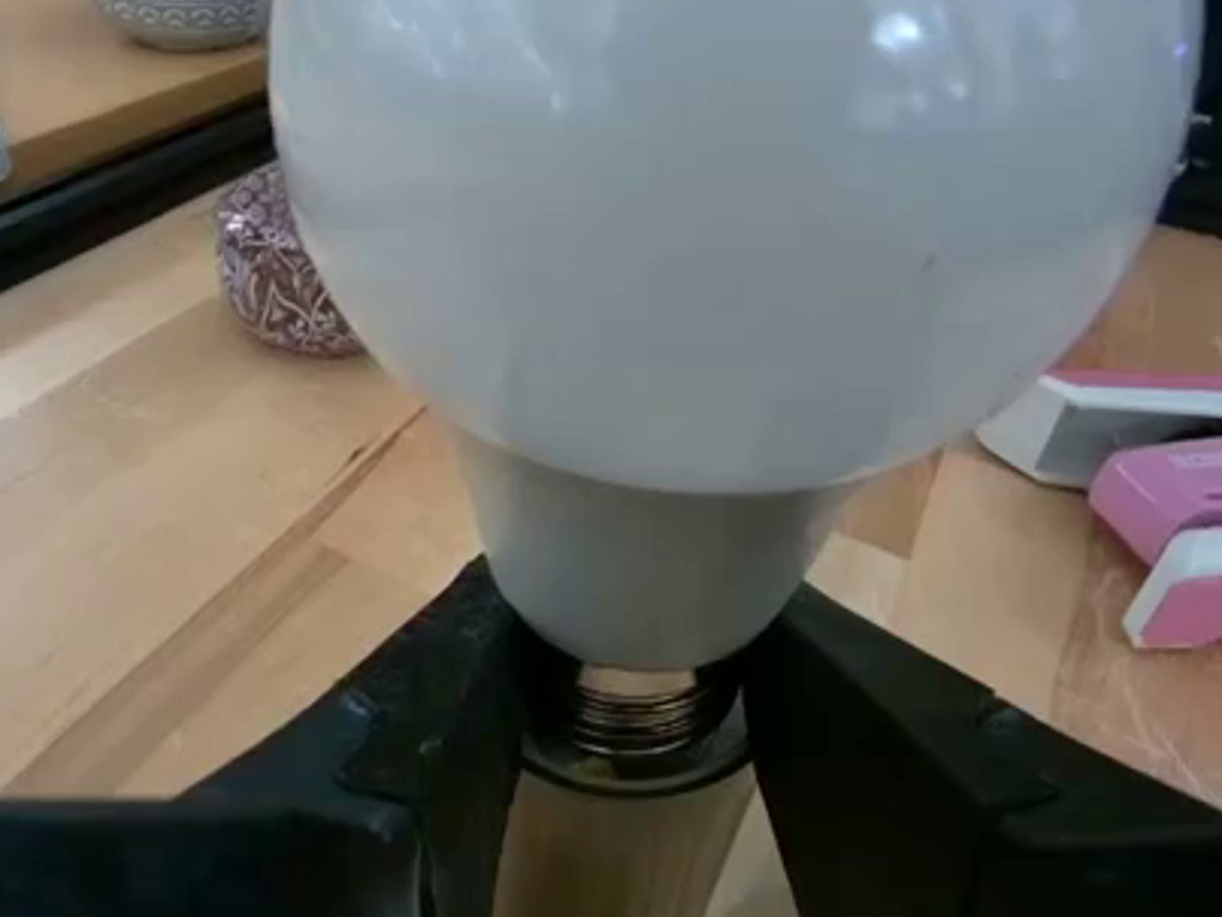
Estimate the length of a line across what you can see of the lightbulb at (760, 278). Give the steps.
Real size ≈ 5.2 cm
Edges: (325, 278), (1117, 278)
Apparent size = 1117 − 325 = 792 px
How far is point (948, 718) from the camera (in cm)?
6.9
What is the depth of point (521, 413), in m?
0.064
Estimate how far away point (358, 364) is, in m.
0.288
